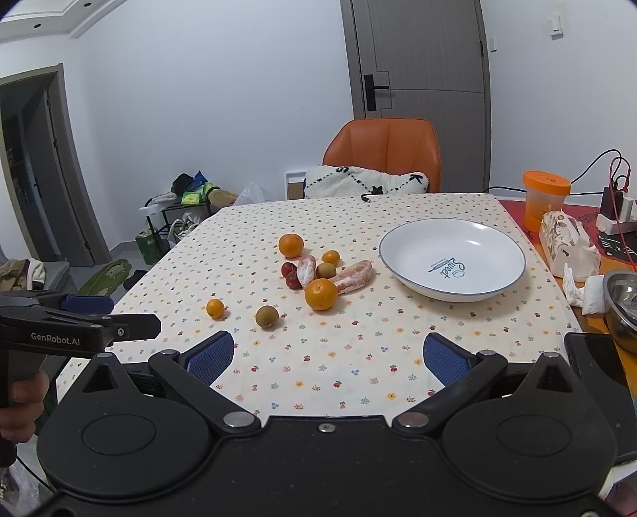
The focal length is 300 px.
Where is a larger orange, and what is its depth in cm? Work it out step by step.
Position in the image: (321, 293)
Endpoints: (305, 294), (337, 294)
Size in pixels = 337 - 305 = 32 px
Real size ~ 3.9 cm
Depth = focal length * real size / size in pixels = 300 * 3.9 / 32 = 36.6 cm
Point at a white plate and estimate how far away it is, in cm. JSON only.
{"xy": [445, 259], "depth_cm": 41.7}
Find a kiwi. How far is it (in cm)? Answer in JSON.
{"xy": [266, 316], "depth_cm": 33.6}
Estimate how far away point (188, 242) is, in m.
0.601
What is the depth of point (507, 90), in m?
1.202
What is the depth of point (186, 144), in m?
1.881
